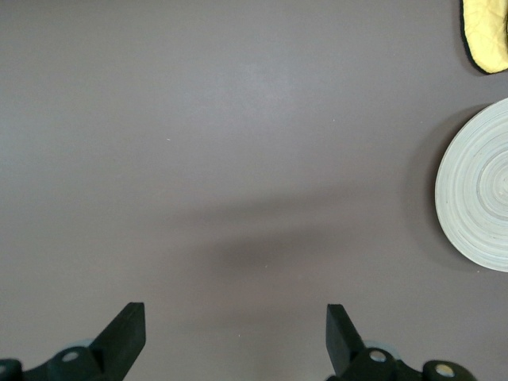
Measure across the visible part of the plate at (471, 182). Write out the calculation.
Physical size ≈ 23.8 cm
Edges: (471, 118), (471, 259)
Size in the image = 259 − 118 = 141 px
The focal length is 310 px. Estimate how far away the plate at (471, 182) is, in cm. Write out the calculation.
Depth = focal length × physical size ÷ size in the image = 310 × 23.8 ÷ 141 = 52.3 cm
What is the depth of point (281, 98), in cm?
50.8
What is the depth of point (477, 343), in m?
0.579
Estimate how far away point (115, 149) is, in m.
0.529
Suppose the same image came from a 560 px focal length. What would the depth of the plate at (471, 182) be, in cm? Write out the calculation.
Depth = focal length × physical size ÷ size in the image = 560 × 23.8 ÷ 141 = 94.5 cm
